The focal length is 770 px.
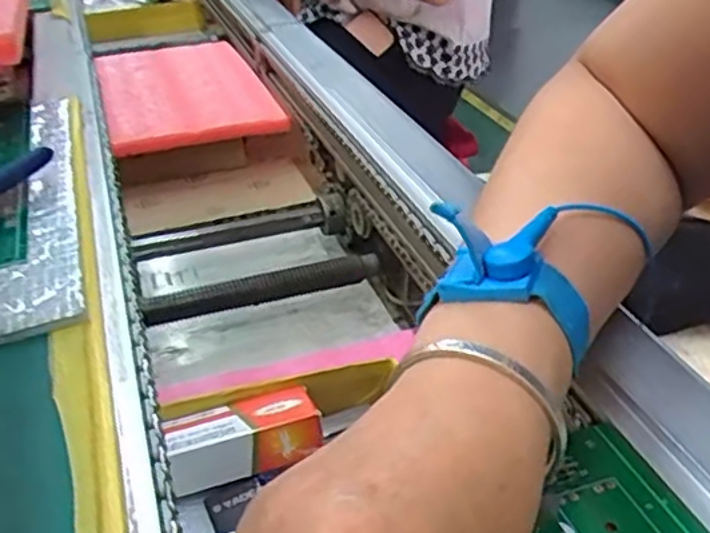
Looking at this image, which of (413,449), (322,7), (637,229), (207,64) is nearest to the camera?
(413,449)

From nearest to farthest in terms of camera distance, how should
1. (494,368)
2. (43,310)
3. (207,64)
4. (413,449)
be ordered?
1. (413,449)
2. (494,368)
3. (43,310)
4. (207,64)

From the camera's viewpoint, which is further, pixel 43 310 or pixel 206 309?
pixel 206 309

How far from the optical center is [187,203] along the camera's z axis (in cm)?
68.6

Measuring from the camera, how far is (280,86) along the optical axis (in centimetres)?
73.0

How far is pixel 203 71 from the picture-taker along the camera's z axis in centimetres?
83.9

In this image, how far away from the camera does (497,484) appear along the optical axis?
19.1 cm

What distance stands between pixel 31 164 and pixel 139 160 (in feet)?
0.866

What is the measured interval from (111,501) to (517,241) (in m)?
0.161

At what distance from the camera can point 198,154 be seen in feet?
2.349

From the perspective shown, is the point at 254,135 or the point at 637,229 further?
the point at 254,135

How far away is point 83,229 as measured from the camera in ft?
1.388

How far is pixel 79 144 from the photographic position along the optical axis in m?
0.523

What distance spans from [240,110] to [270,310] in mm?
263

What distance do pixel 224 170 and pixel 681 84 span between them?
0.501 m

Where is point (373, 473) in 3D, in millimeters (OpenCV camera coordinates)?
(4, 50, 185)

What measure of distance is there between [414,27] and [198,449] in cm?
87.9

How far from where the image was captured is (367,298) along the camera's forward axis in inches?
21.98

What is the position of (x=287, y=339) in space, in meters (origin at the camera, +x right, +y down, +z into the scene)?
(-0.045, 0.050, 0.521)

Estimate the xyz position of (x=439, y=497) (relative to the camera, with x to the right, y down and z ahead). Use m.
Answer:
(0.020, 0.054, 0.180)

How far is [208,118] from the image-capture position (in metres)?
0.717

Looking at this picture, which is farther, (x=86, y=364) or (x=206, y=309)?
(x=206, y=309)

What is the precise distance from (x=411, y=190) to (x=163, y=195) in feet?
0.995
